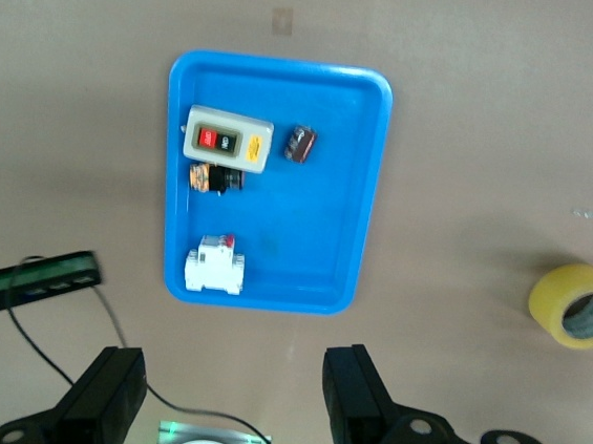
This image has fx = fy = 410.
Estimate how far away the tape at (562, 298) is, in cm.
58.3
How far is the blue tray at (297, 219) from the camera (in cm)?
54.0
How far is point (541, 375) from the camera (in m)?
0.648
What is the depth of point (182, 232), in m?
0.547
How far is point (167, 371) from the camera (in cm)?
64.9
